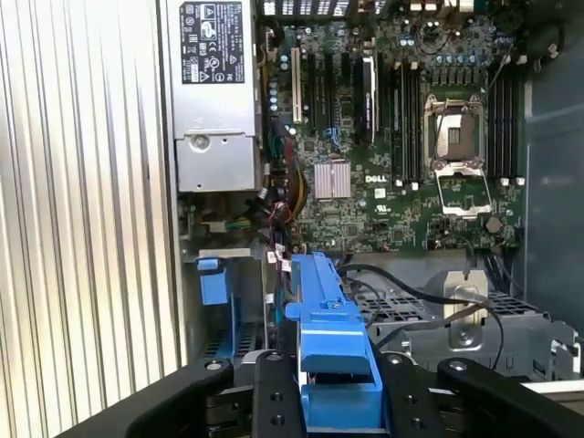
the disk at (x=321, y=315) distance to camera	4.7 inches.
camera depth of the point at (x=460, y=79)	17.7 inches.
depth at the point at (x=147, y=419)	3.3 inches.
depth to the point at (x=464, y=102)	17.8 inches.
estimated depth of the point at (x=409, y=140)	17.8 inches.
